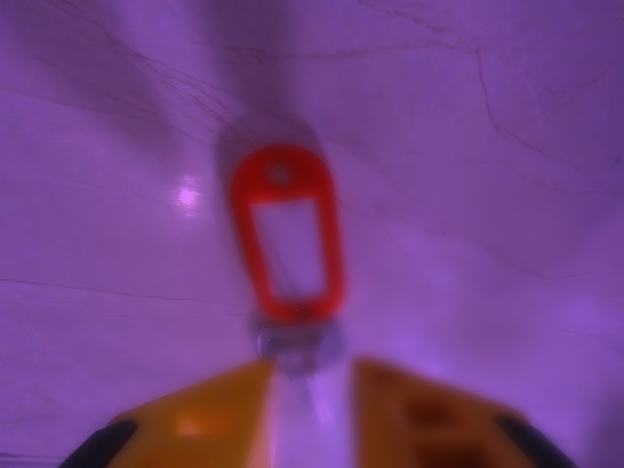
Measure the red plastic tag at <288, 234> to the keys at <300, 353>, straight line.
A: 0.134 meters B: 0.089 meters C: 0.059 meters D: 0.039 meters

D

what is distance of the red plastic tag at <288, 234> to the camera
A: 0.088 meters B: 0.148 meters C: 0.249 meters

A

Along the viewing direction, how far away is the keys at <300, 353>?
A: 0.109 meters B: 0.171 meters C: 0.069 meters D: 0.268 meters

A

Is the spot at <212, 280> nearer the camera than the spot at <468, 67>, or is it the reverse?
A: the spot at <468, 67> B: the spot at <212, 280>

A

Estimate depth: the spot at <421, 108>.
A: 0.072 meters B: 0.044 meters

A

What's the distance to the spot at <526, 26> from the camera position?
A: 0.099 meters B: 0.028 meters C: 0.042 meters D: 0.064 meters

D

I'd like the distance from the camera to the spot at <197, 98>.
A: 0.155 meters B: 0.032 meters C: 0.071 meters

C

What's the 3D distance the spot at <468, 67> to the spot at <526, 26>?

0.011 meters

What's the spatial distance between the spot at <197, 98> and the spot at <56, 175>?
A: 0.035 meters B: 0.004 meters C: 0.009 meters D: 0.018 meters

A

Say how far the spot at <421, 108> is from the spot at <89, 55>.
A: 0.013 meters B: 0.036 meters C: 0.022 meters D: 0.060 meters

D

